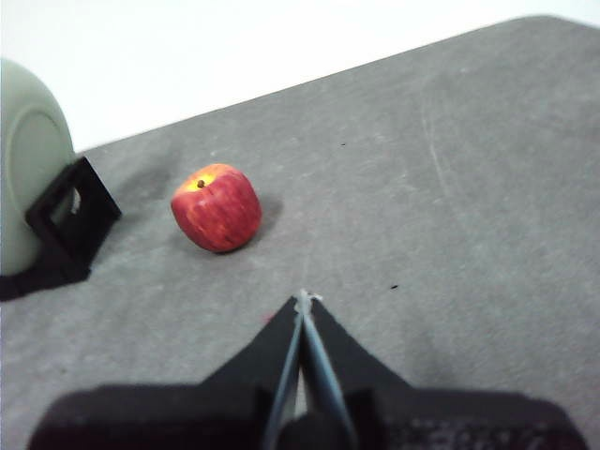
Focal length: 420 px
### Under 60cm from the camera, point (513,340)?
(a) Yes (b) No
a

### Please tell me the depth of point (216,212) as seen from the camera.
(a) 67.0cm (b) 131.7cm (c) 34.1cm
c

### Is point (119,348) at less than 20cm from the camera?
(a) Yes (b) No
b

### what is distance of point (495,373) to the camera
(a) 21.9cm (b) 48.0cm
a

